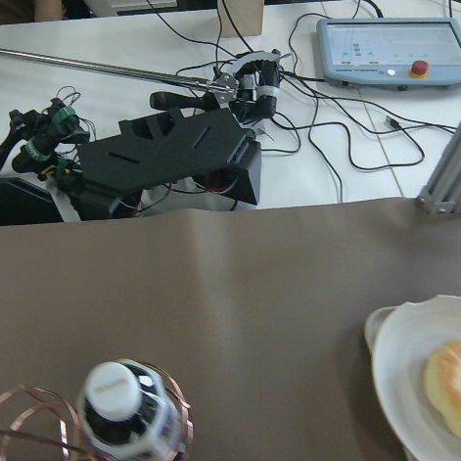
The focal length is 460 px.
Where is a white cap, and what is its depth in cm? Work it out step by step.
Pixel: (111, 388)
Edges: (92, 370), (134, 412)
Span in pixels = sqrt((134 - 92)**2 + (412 - 370)**2) = 59 px
Actual span ~ 3.6 cm
Depth = focal length * actual span / span in pixels = 460 * 3.6 / 59 = 28.1 cm
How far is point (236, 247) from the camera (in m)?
0.58
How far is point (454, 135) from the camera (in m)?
0.51
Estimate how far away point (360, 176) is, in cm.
78.3
